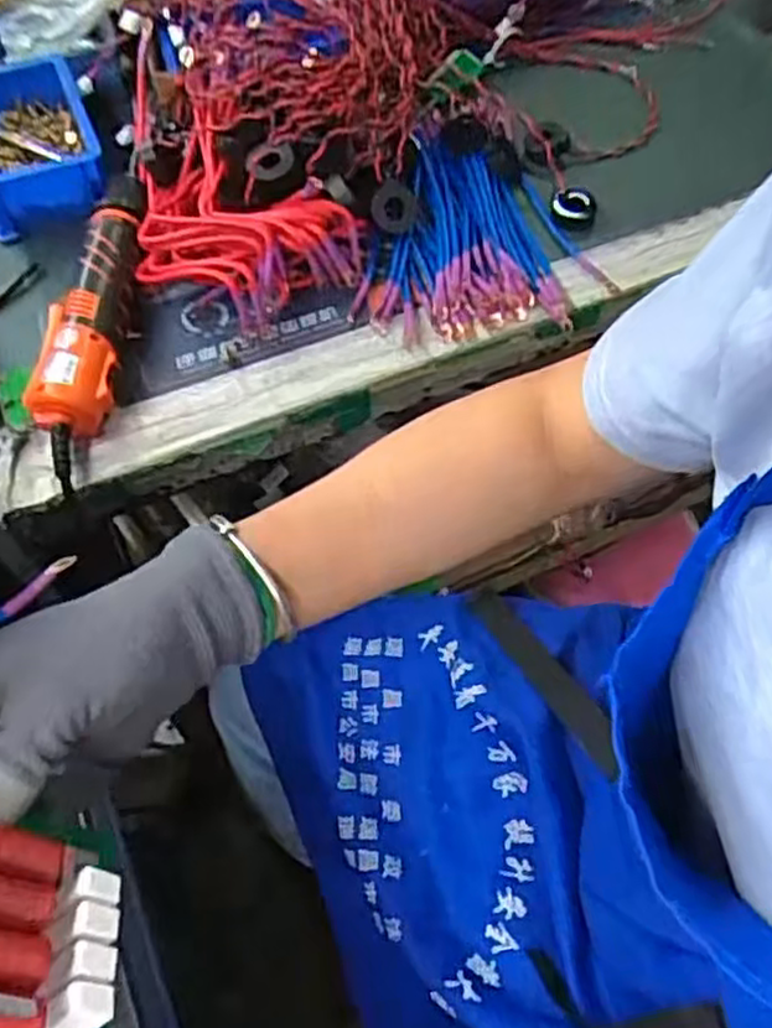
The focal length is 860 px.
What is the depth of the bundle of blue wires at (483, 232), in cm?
65.8
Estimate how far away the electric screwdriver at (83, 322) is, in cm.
59.4
